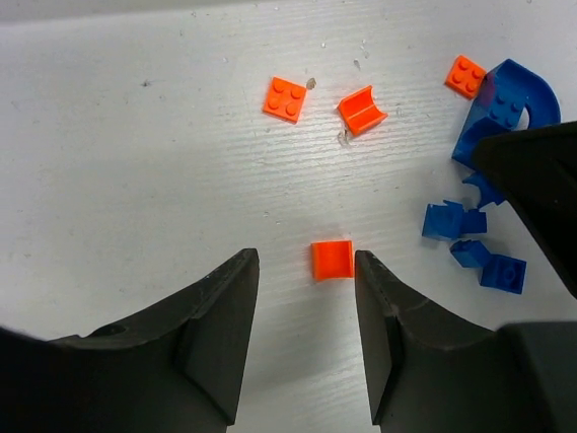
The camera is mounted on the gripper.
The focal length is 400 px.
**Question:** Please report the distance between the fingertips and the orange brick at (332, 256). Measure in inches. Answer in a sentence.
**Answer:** The separation between the fingertips and the orange brick at (332, 256) measures 0.8 inches.

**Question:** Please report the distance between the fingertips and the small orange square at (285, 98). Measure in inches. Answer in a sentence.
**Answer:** The separation between the fingertips and the small orange square at (285, 98) measures 2.9 inches.

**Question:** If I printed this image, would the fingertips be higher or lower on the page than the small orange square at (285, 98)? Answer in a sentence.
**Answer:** In the image, the fingertips appear lower than the small orange square at (285, 98).

